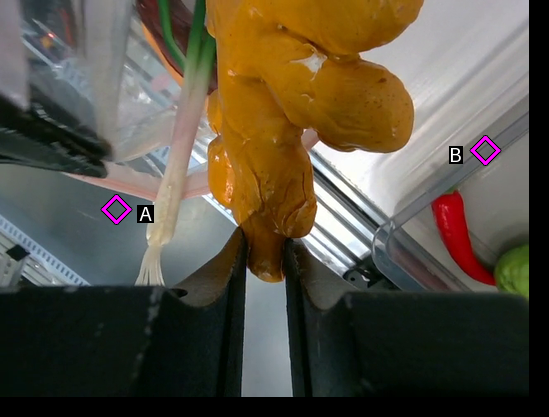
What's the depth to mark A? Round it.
52 cm

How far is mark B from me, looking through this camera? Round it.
33 cm

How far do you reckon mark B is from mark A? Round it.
51 cm

